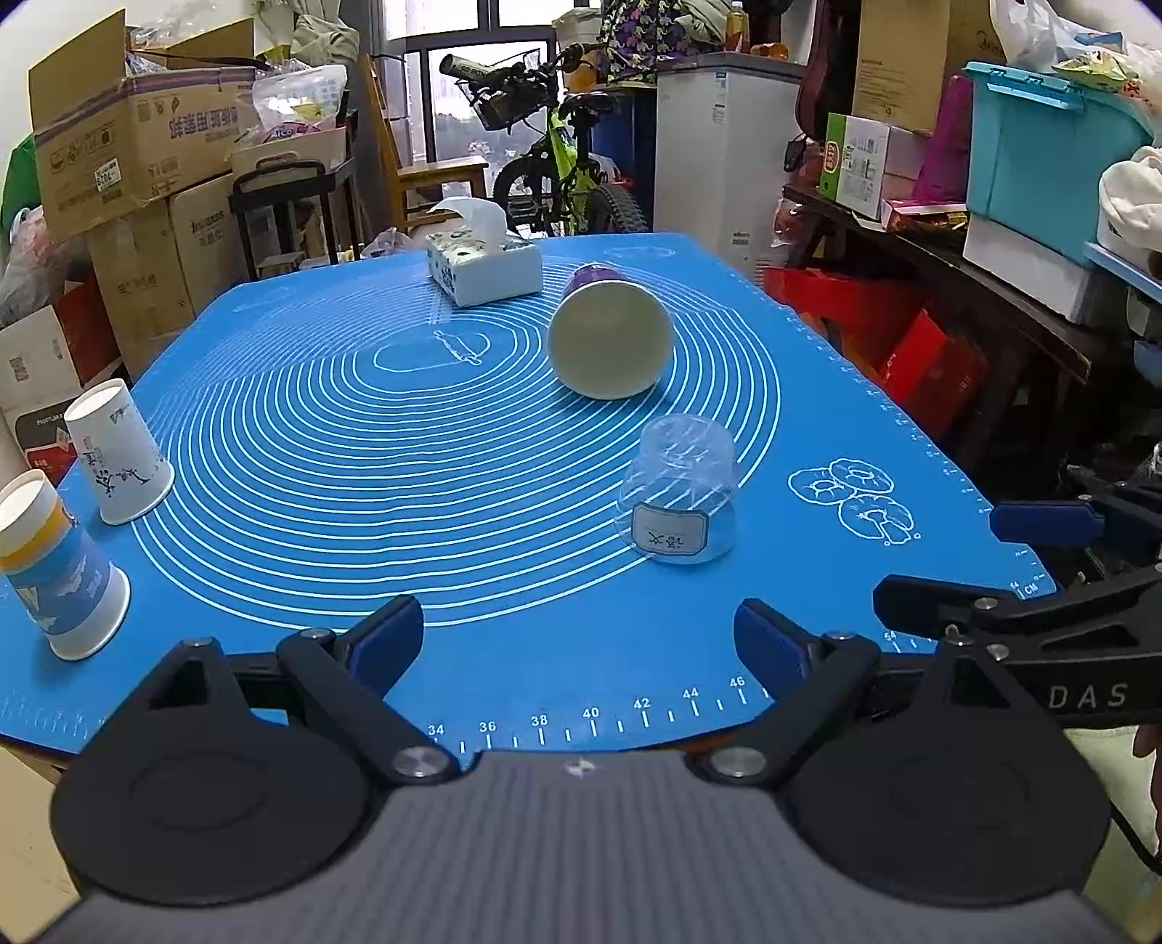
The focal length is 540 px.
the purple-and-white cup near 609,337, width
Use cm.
8.3 cm
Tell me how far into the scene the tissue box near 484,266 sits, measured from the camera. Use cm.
48.6 cm
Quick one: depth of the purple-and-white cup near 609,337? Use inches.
13.4 in
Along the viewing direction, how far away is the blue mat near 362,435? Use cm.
33.8 cm
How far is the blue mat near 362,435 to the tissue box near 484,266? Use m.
0.233 m
